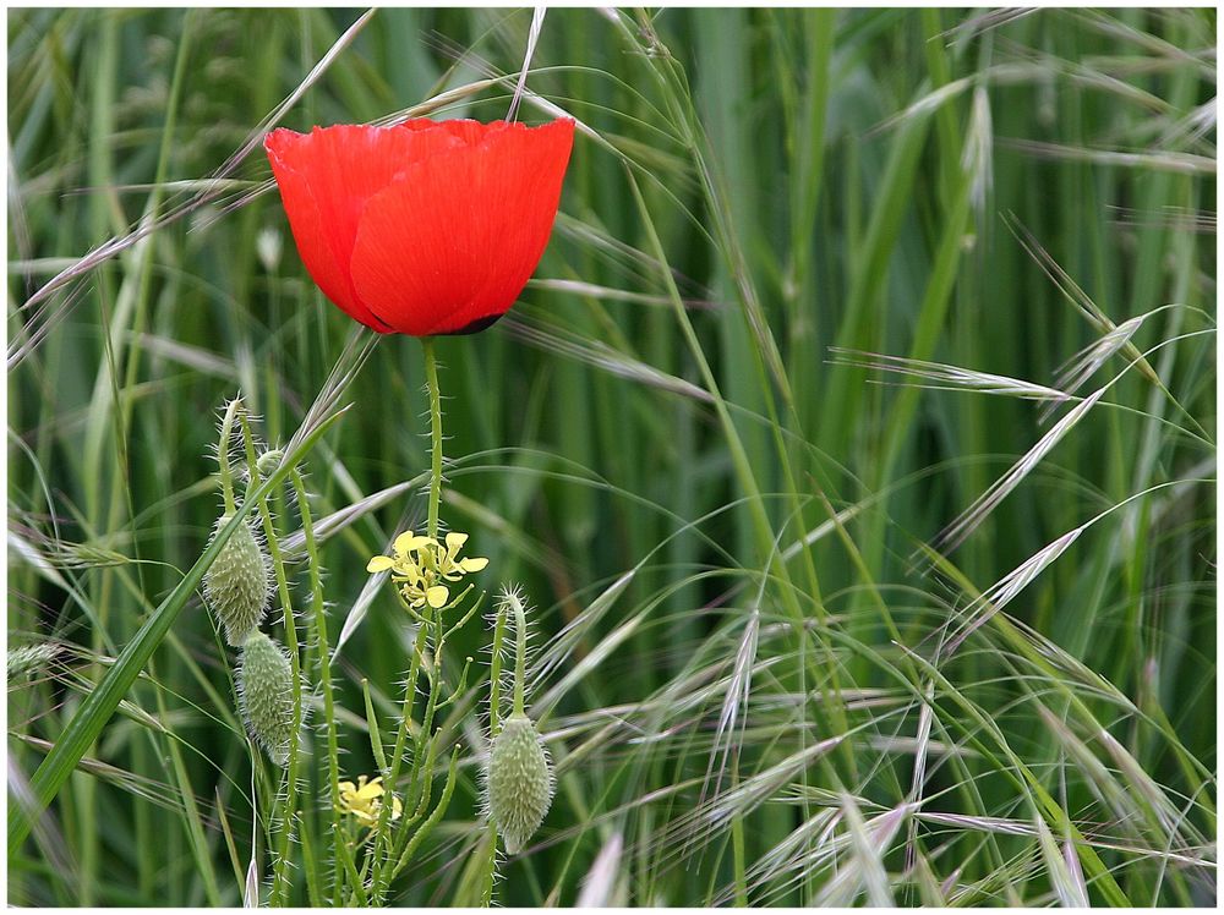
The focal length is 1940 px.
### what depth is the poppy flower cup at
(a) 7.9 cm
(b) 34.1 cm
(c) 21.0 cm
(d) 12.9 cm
b

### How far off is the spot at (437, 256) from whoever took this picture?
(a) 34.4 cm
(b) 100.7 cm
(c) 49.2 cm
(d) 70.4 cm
a

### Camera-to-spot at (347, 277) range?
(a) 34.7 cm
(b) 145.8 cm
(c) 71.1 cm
a

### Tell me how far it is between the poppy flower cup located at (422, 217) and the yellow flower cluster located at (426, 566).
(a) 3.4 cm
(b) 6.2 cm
b

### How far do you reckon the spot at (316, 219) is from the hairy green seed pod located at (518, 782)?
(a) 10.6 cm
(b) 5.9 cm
a

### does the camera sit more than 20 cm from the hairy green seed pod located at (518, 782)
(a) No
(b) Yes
b

